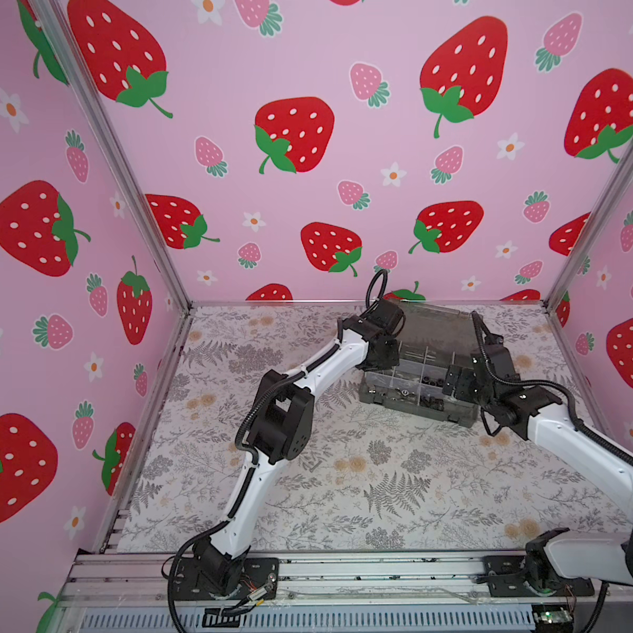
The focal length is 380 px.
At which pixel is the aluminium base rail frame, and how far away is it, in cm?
(373, 593), 74.4 cm
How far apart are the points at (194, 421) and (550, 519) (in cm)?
85.8
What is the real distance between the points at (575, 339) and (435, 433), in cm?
55.6
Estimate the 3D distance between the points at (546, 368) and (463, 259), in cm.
38.8
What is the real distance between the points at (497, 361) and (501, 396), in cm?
6.2
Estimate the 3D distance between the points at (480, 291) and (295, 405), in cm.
87.0
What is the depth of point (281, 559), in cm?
78.7
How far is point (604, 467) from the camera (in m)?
0.485
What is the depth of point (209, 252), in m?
1.113
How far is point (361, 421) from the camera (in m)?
0.978
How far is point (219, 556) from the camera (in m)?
0.646
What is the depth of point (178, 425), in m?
0.967
